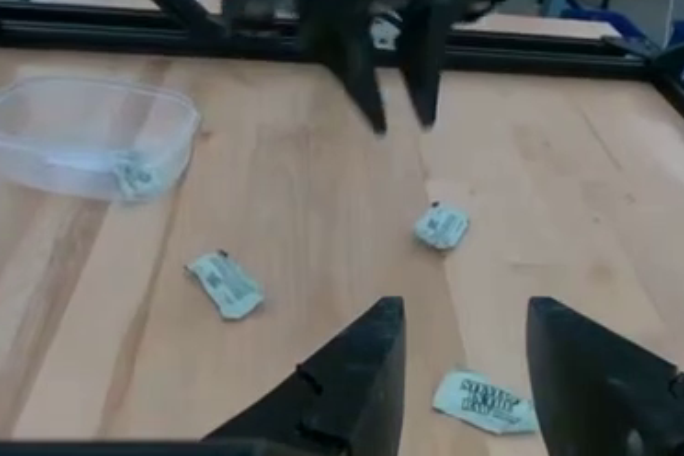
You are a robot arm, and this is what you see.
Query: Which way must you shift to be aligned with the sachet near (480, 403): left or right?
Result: Right
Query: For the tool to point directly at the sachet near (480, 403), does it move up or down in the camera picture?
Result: Down
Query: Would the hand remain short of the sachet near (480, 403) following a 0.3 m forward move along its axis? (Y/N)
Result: N
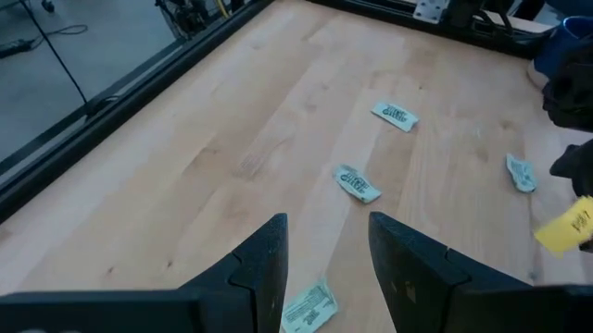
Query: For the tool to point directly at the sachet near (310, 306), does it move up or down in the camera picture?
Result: Down
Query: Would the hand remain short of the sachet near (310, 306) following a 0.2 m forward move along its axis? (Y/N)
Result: N
